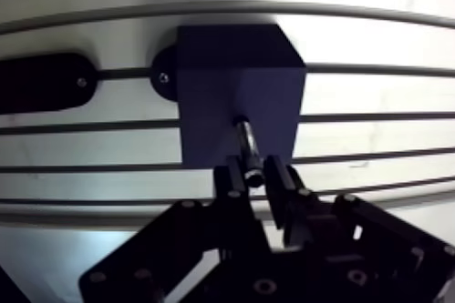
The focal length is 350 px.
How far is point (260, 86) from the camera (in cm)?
19.6
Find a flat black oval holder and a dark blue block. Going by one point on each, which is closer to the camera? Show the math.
Flat black oval holder: pixel (37, 82), depth ≈ 25.4 cm
Dark blue block: pixel (237, 97), depth ≈ 20.0 cm
Comparison: 20.0 < 25.4
Closer: dark blue block
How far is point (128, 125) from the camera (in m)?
0.302
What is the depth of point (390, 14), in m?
0.238
